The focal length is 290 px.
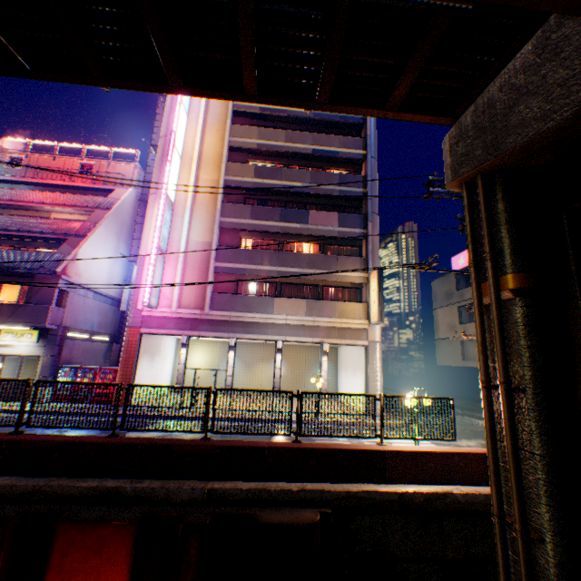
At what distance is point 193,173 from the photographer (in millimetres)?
19797

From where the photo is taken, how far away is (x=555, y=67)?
4.83m

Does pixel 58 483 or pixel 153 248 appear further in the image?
pixel 153 248

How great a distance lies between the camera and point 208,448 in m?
7.02

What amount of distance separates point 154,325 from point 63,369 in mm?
5998

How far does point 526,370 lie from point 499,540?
11.0ft

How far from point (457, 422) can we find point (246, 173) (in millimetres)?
21297

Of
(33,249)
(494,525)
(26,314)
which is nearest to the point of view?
(494,525)

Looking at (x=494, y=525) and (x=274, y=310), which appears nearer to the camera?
(x=494, y=525)

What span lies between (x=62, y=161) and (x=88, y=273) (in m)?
14.2

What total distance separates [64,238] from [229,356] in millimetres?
13873

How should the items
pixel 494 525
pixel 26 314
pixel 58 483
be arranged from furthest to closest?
pixel 26 314, pixel 58 483, pixel 494 525

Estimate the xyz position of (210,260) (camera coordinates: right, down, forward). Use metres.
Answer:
(-5.22, -1.92, 18.86)

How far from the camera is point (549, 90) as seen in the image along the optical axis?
4.90 meters

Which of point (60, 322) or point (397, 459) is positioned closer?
point (397, 459)

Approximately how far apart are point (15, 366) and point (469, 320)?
34199mm

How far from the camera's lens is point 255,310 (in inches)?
717

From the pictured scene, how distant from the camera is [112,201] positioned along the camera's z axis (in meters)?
23.5

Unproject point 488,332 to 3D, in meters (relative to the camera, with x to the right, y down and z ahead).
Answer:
(4.60, 0.98, 6.73)

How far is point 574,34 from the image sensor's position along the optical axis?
14.9 ft

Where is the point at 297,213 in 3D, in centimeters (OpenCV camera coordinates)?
(47, -527, 1995)

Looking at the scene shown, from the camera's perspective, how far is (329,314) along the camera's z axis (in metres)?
18.5

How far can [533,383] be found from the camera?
5605 mm
